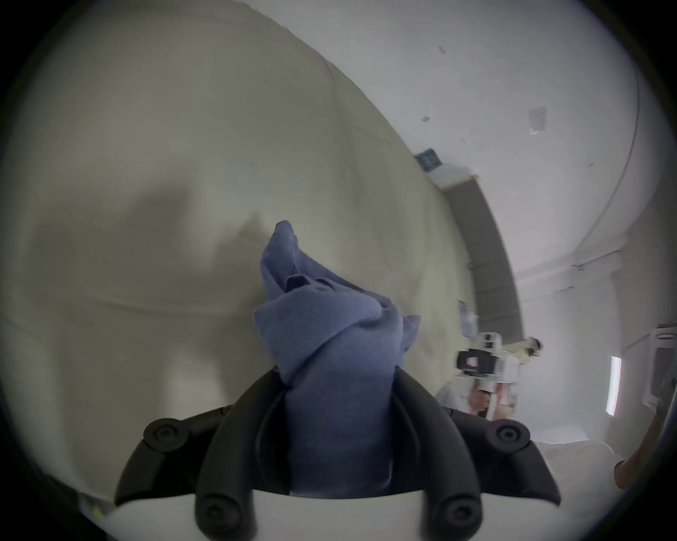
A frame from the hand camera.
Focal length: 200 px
**i need the depth for pixel <257, 186>
a. 17.2 cm
b. 4.0 cm
c. 8.3 cm
d. 35.8 cm**
a

**What's the length of the vector from pixel <390, 205> to pixel <181, 272>?
a. 69.8 cm
b. 9.5 cm
c. 18.5 cm
d. 36.0 cm**
d

**Give me the depth of pixel <181, 272>.
a. 11.3 cm
b. 19.4 cm
c. 33.3 cm**
a

**Which of these is closer to the viewer: pixel <390, 205> or pixel <254, 269>?
a. pixel <390, 205>
b. pixel <254, 269>**
b

**In the actual world, pixel <254, 269> is how far from pixel <372, 230>?
a. 40.5 cm
b. 19.8 cm
c. 9.7 cm
d. 4.7 cm**
b

**What is the depth separation between pixel <372, 230> and pixel <389, 169>, the farther of the two?
a. 3.9 cm
b. 13.3 cm
c. 24.4 cm
d. 7.2 cm**
b

**How far away from the viewer does pixel <340, 152> sit?
a. 29.4 cm
b. 20.8 cm**
a

